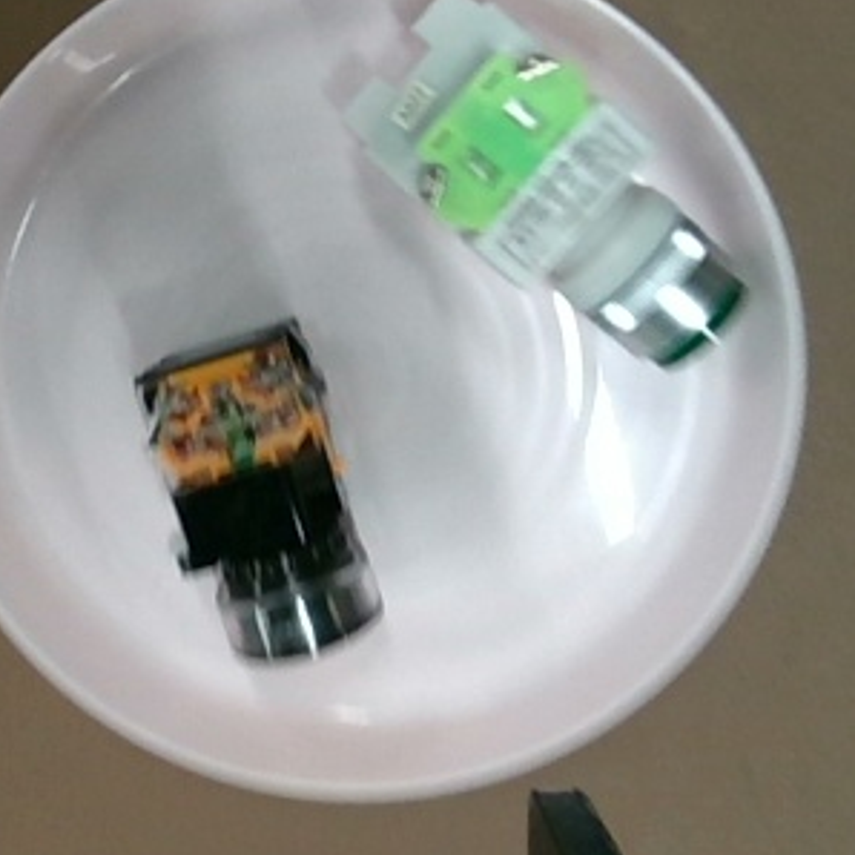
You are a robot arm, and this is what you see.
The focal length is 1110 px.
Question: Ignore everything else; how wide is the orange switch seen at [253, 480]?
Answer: Roughly 3.4 centimetres.

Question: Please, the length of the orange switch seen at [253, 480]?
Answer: Roughly 6.4 centimetres.

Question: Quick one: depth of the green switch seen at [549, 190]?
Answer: Roughly 20.4 centimetres.

